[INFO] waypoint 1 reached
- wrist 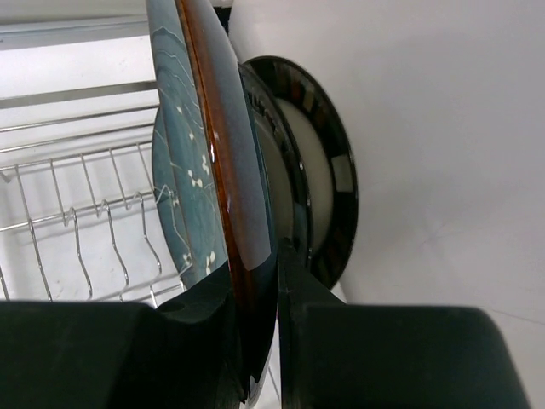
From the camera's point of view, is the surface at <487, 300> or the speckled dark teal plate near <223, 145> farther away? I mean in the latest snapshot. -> the surface at <487, 300>
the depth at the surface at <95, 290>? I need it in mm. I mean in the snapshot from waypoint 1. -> 346 millimetres
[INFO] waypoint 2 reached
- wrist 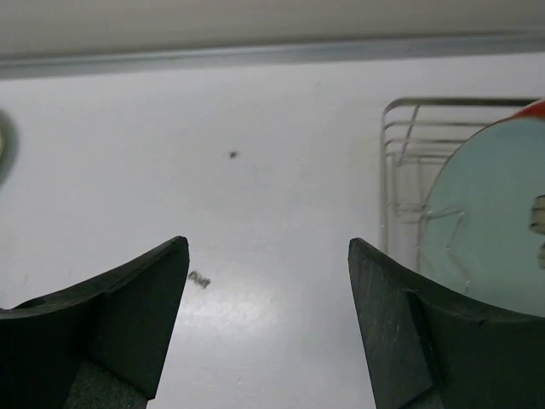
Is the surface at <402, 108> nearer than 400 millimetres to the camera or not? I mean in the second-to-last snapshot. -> yes
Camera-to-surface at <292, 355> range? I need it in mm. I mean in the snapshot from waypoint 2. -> 363 millimetres
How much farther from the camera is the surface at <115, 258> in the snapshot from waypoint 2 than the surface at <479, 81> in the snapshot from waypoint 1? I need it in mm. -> 216 millimetres
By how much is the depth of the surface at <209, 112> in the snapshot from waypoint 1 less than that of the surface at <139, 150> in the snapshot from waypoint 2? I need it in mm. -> 384 millimetres
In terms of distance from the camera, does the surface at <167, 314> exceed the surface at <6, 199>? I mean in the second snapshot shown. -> no
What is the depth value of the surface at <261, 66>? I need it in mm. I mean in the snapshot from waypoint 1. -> 260 millimetres
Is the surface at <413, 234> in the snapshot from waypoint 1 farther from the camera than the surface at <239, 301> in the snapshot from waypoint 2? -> no
